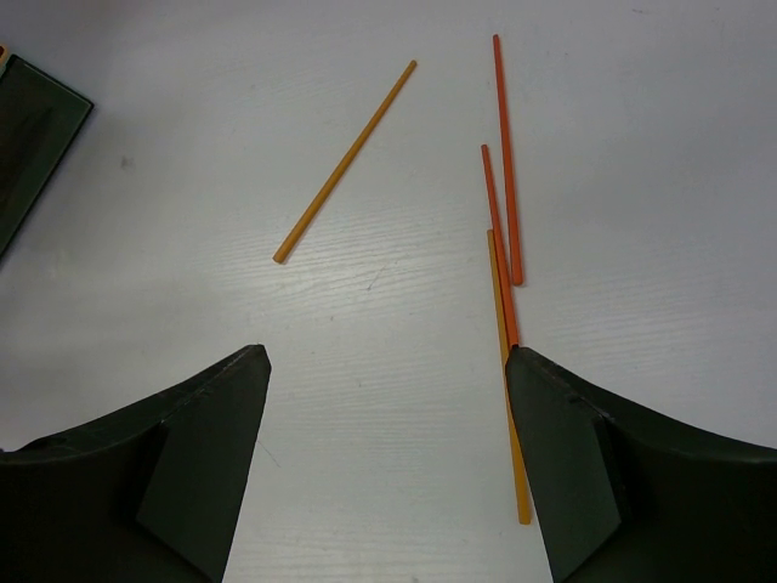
Prompt: If this shot were printed on clear film and looked at from the back, would the orange chopstick at (511,193) appear on the left or right of the yellow-orange chopstick at (289,242)?
Response: left

Prompt: From the camera's view, which side of the yellow-orange chopstick at (289,242) should I push, right or left, to slide it away from the orange chopstick at (511,193)?
Response: right

